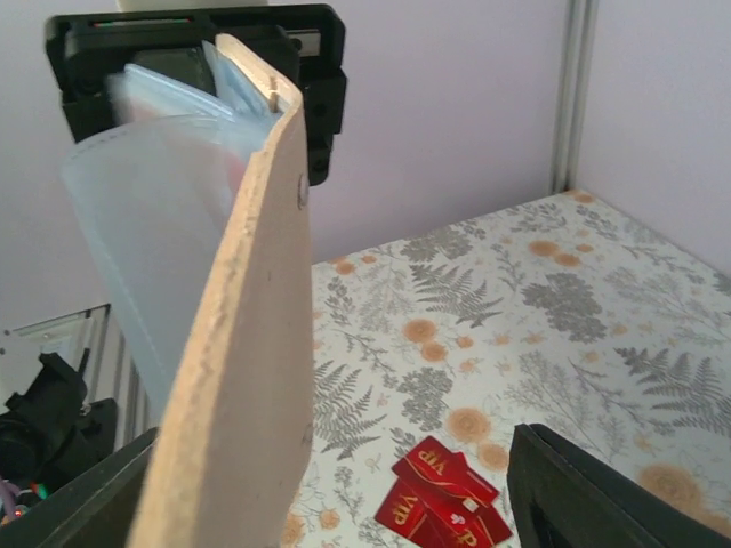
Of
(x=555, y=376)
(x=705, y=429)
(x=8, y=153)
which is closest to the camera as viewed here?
(x=705, y=429)

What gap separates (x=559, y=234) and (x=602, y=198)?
127mm

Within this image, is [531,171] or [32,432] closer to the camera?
[32,432]

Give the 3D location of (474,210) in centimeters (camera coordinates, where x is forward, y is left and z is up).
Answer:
(84.7, -18.5, 10.8)

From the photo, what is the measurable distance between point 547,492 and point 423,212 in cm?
75.2

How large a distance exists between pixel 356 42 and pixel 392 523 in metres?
0.560

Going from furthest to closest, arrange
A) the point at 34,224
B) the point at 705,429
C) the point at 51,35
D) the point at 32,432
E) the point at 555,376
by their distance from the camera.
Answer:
the point at 34,224 → the point at 555,376 → the point at 705,429 → the point at 32,432 → the point at 51,35

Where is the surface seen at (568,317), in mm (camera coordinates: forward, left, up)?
(597, -242, -53)

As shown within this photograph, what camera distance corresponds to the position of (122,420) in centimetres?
55.0

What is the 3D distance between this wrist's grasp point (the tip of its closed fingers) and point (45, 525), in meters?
0.053

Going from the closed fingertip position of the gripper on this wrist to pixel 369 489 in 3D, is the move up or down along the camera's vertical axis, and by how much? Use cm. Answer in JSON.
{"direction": "down", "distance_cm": 16.4}

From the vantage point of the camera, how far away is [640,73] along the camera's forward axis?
2.165ft

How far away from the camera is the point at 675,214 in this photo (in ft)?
2.210

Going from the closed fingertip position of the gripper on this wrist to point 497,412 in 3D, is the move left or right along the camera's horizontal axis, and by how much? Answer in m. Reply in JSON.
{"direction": "right", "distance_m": 0.136}

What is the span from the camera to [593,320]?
0.589 m

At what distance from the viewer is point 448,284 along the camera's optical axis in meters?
0.675

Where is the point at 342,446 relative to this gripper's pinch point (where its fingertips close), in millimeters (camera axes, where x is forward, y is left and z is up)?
(395, 21, -139)

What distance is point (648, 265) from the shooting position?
2.150 feet

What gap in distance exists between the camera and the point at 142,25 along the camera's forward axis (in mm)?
152

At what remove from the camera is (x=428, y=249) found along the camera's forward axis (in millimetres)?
747

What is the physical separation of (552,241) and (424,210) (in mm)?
204

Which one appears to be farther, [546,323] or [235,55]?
[546,323]

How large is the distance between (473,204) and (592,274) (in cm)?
24.7

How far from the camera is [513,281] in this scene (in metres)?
0.664

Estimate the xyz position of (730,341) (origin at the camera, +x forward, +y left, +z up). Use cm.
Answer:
(53.9, -39.1, -7.3)

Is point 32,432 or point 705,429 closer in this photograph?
point 32,432

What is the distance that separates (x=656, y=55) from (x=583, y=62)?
0.121m
